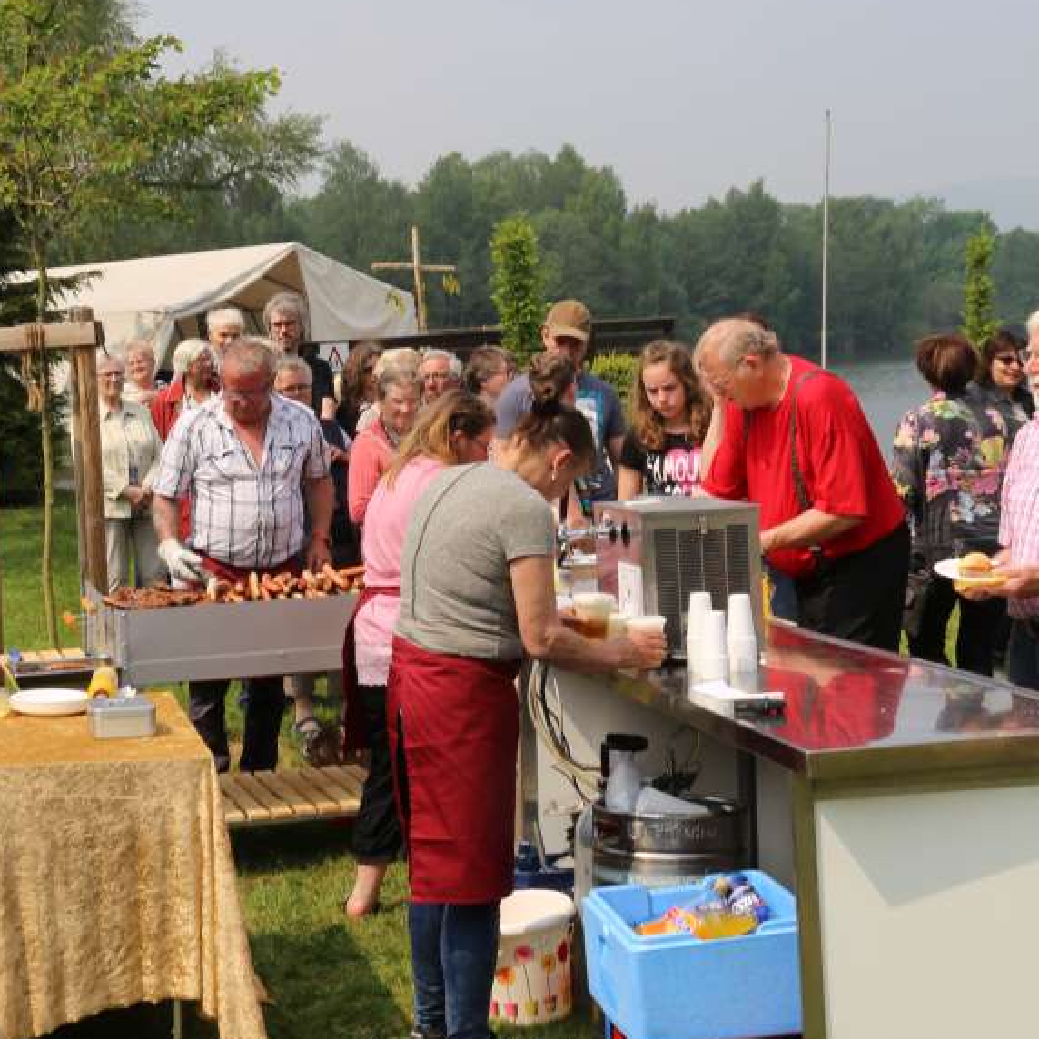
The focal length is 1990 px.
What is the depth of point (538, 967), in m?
5.641
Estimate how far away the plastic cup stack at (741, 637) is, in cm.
495.3
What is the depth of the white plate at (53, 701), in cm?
571.5
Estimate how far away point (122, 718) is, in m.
5.383
